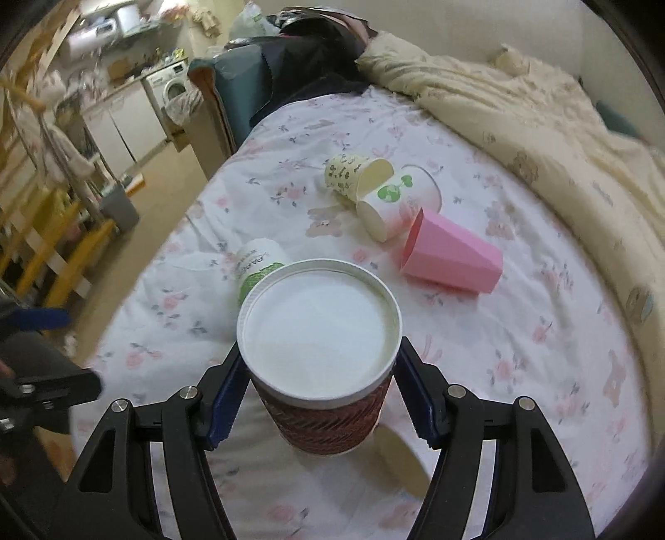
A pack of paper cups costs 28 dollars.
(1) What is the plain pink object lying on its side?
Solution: A pink cup
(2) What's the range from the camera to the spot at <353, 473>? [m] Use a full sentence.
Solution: From where the picture was taken, the spot at <353, 473> is about 0.153 m away.
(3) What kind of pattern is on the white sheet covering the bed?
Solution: Pink flowers and teddy bears
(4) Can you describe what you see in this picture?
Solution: Your black gripper is around an upside-down cup with a dark red textured side, above a bed where several other cups lie, with a kitchen area in the background.
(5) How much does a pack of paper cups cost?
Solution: 28 dollars
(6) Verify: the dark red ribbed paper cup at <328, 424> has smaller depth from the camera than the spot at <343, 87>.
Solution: yep
